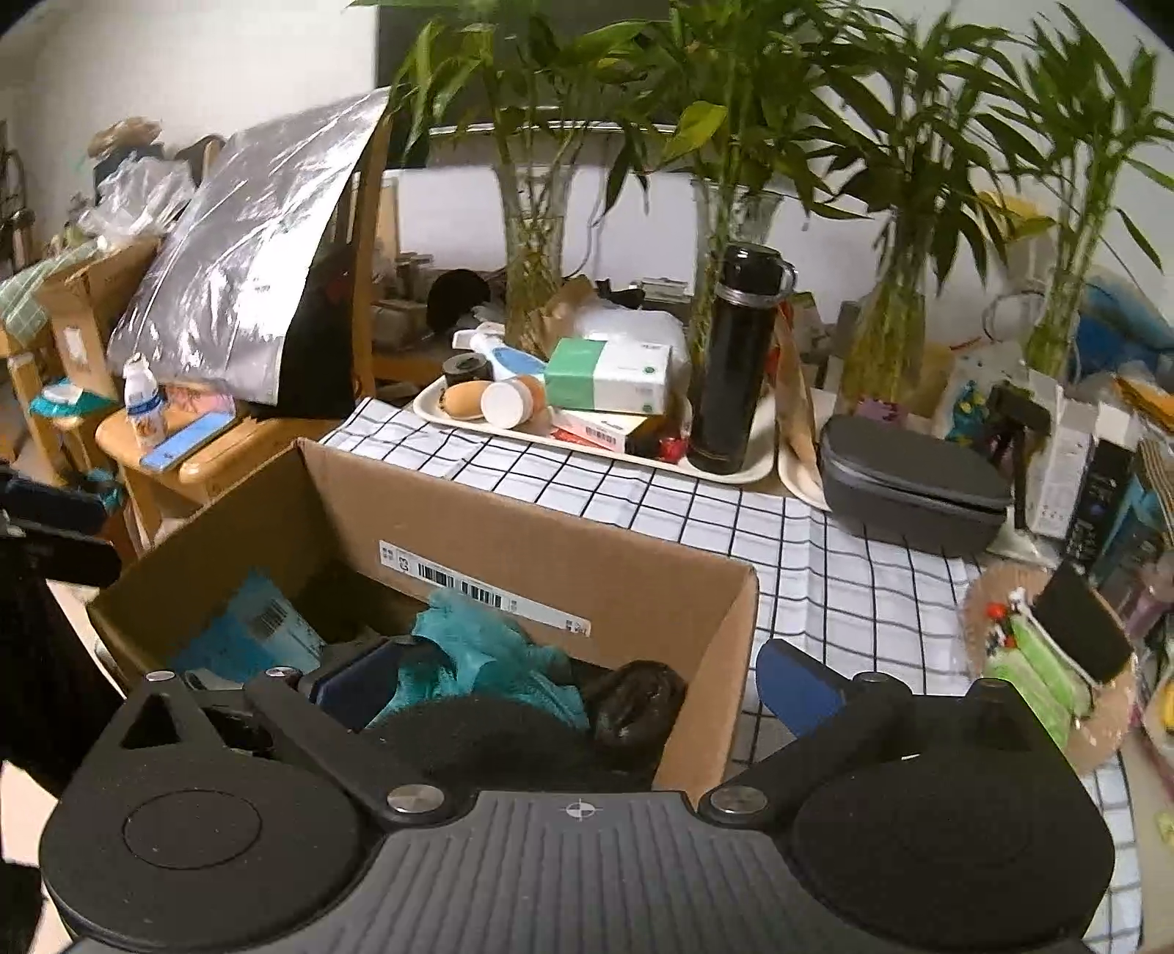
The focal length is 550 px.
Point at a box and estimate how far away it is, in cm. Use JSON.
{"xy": [320, 514], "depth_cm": 30.8}
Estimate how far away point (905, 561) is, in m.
0.47
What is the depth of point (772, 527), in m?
0.51
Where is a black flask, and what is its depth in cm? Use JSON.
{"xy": [756, 279], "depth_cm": 45.4}
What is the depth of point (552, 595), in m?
0.26
